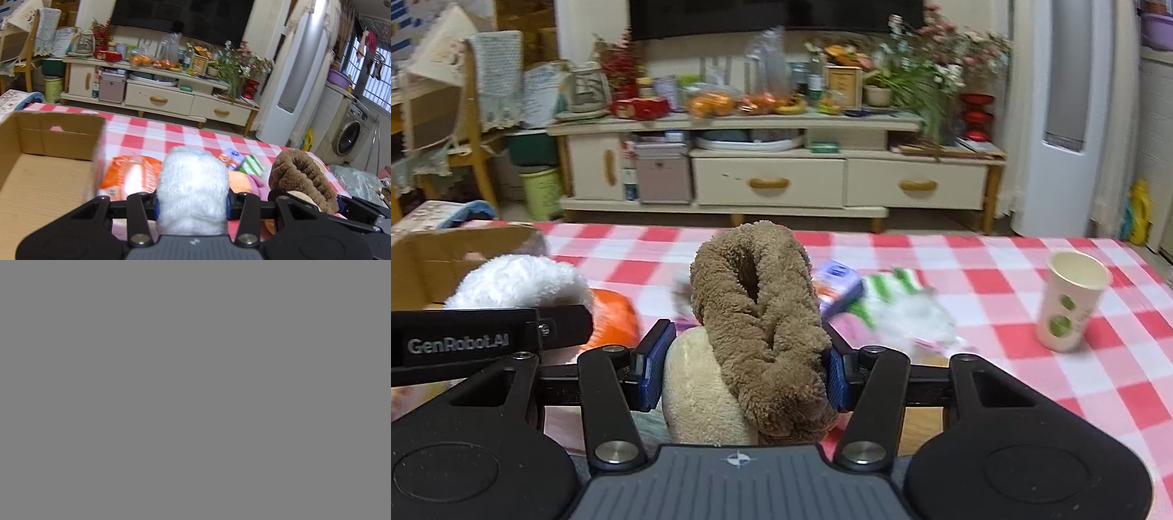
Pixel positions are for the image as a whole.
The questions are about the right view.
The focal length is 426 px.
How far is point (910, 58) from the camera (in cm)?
138.1
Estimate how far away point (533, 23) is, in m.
1.701
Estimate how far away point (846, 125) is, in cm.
133.9
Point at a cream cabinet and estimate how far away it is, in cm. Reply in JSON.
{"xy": [777, 175], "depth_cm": 142.5}
